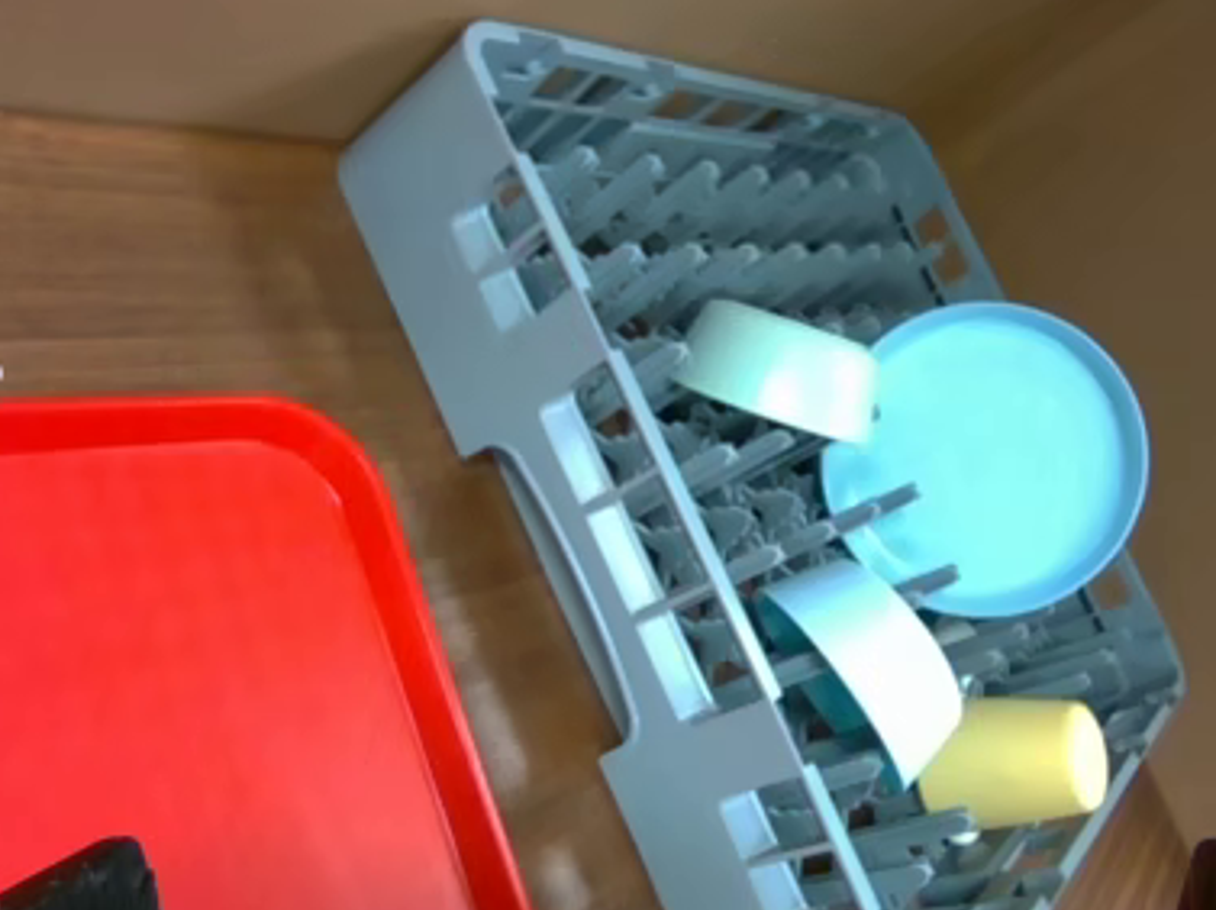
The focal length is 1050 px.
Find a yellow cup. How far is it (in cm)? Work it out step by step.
Location: (1020, 766)
Edge pixels: (1014, 698), (1014, 824)
Span in the image = 824 - 698 = 126 px
Actual span ~ 6.6 cm
Depth = focal length * actual span / span in the image = 1050 * 6.6 / 126 = 55.0 cm
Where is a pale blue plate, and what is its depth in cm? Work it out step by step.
Location: (1007, 411)
Edge pixels: (941, 566), (1060, 319)
Span in the image = sqrt((1060 - 941)**2 + (566 - 319)**2) = 274 px
Actual span ~ 15.7 cm
Depth = focal length * actual span / span in the image = 1050 * 15.7 / 274 = 60.2 cm
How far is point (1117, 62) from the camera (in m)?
0.805
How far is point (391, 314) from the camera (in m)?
0.495
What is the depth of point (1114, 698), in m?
0.767
